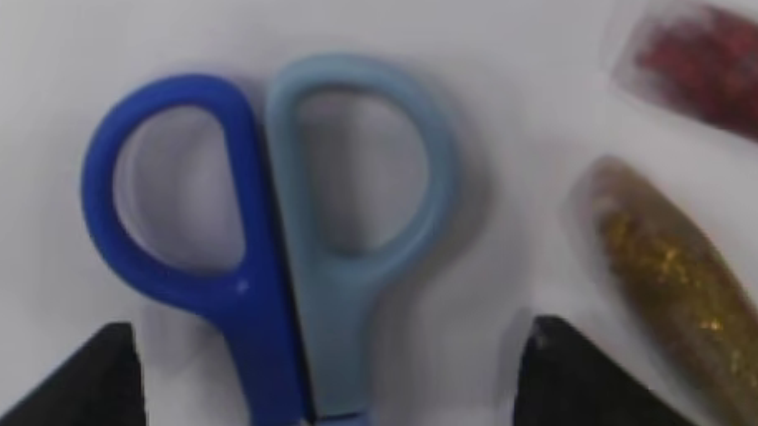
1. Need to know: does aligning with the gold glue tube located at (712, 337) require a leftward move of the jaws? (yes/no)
no
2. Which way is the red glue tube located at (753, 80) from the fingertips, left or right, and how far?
Estimate: 5.4 cm right.
